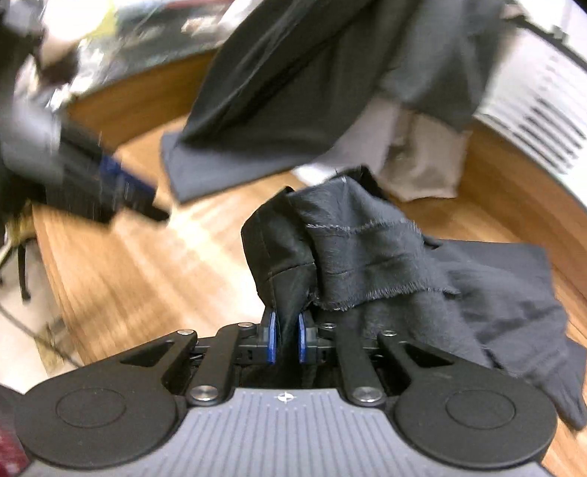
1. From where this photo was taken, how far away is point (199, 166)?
~42.9 centimeters
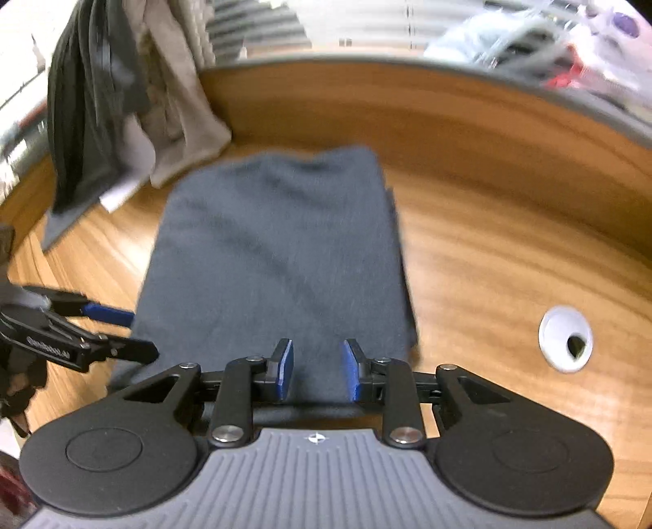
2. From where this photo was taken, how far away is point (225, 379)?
~8.2 centimeters
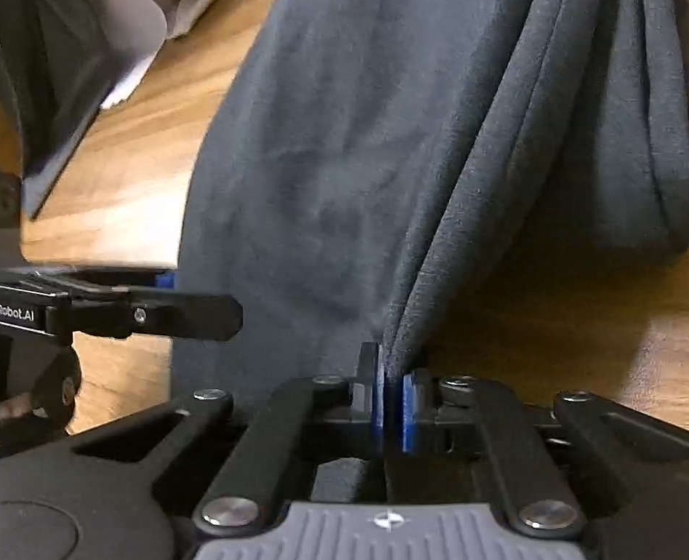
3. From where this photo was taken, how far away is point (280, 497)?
~6.4 centimeters
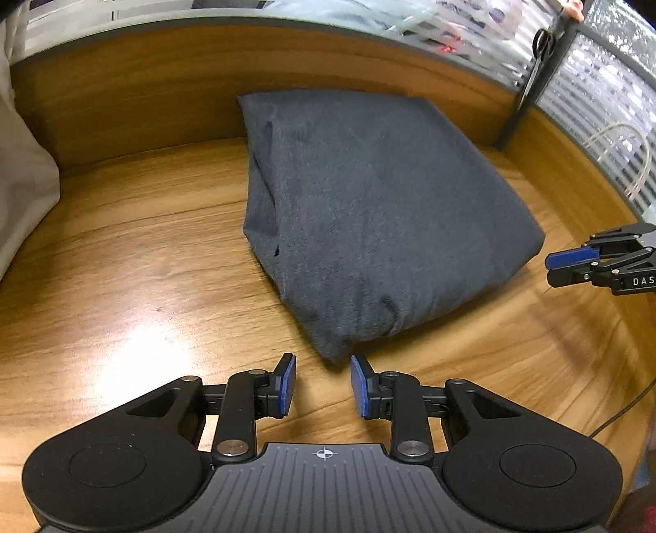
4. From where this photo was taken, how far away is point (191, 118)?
~25.9 centimeters
